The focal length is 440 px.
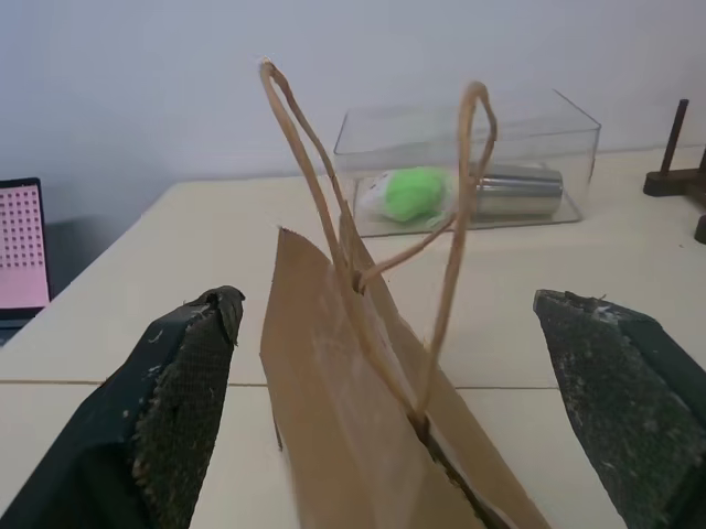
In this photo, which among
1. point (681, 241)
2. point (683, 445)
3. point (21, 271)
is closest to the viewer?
point (683, 445)

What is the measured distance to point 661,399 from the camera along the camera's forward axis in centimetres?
6.3

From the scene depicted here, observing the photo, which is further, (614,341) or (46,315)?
(46,315)

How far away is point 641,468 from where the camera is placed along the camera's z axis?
66 mm

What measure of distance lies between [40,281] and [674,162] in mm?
951

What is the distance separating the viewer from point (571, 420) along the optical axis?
0.087m

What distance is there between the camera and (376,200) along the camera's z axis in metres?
0.441

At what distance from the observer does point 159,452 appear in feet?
0.201

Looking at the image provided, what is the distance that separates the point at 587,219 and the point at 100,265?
21.29 inches

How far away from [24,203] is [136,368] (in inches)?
31.71

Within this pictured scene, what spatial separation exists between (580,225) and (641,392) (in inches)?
16.50

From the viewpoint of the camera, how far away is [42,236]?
70.7 cm

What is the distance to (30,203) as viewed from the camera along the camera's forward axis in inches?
27.24

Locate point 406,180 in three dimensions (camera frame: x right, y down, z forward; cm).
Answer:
(5.5, -8.8, 43.6)

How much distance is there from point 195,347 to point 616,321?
0.244 ft

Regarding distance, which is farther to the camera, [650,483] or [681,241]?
[681,241]

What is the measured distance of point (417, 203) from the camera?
0.444 metres

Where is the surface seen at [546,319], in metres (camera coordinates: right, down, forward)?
(0.043, 0.011, 0.096)

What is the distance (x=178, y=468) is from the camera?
0.218 feet

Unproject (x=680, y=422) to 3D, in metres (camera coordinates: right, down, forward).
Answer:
(0.046, 0.021, 0.059)

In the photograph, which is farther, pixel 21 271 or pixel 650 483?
pixel 21 271

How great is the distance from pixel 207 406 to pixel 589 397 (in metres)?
0.070

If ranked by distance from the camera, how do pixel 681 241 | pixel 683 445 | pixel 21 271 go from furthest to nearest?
pixel 21 271 > pixel 681 241 > pixel 683 445
